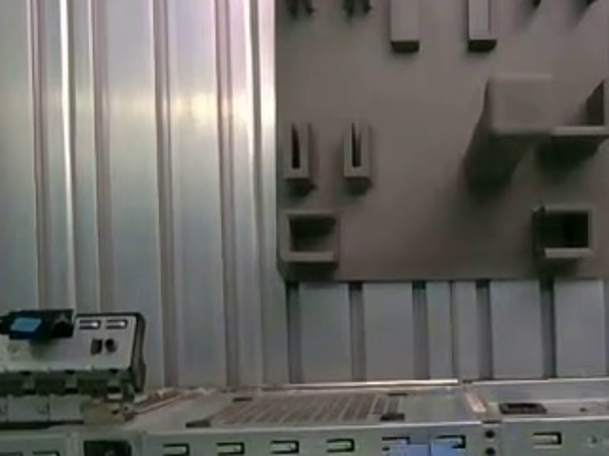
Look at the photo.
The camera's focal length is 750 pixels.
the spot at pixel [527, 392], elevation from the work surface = 16 millimeters
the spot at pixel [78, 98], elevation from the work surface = 0 millimeters
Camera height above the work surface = 468 millimeters
